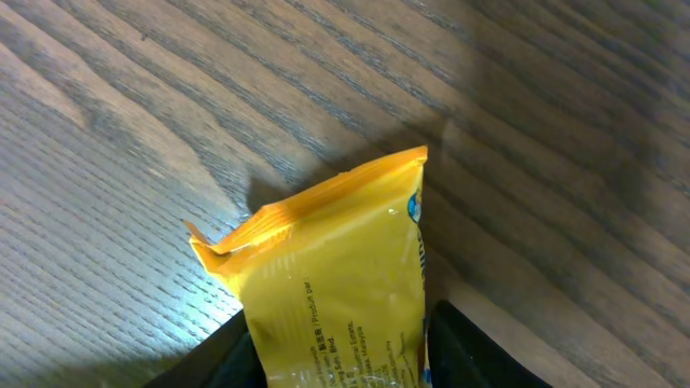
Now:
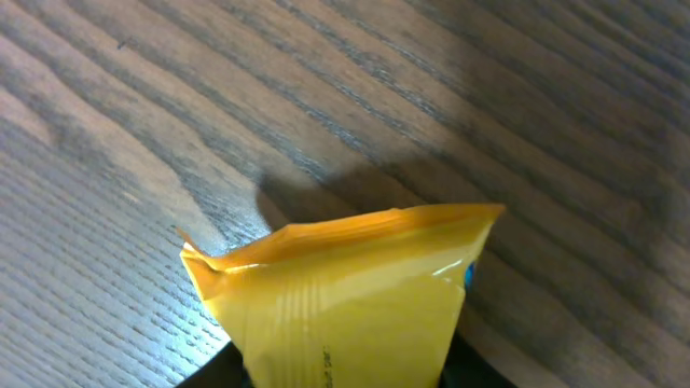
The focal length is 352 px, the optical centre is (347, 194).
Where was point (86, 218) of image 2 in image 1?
[115, 191]
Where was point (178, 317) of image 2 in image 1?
[197, 277]
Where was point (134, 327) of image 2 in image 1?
[159, 286]
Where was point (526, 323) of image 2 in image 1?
[501, 282]
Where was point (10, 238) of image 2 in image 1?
[49, 209]
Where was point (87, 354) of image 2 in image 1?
[118, 309]
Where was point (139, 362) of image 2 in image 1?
[164, 317]
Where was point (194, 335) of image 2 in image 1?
[211, 293]
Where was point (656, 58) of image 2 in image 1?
[616, 48]
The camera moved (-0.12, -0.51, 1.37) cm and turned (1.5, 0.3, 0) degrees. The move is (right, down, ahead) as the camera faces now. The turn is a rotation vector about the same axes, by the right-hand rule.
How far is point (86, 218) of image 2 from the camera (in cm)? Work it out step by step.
Match in image 1: (115, 191)
Lens distortion: small
Without the rotation = (115, 191) rotated by (-1.5, -0.3, 0) degrees = (112, 200)
Disparity in x = 112 - 86 = 26 px
Pixels from centre = 112 - 347 = -235 px
Depth = (focal length * move right - pixels from centre * move ahead) / disparity = (352 * (-0.12) - (-235) * 1.37) / 26 = (-42.24 - (-321.95)) / 26 = 279.71 / 26 = 10.8 cm
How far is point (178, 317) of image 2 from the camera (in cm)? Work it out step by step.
Match in image 1: (197, 277)
Lens distortion: small
Without the rotation = (197, 277) rotated by (-1.5, -0.3, 0) degrees = (194, 287)
Disparity in y = 287 - 317 = -30 px
Pixels from centre = 287 - 194 = 93 px
Depth = (focal length * move down - pixels from centre * move ahead) / disparity = (352 * (-0.51) - 93 * 1.37) / (-30) = (-179.52 - 127.41) / (-30) = -306.93 / (-30) = 10.2 cm
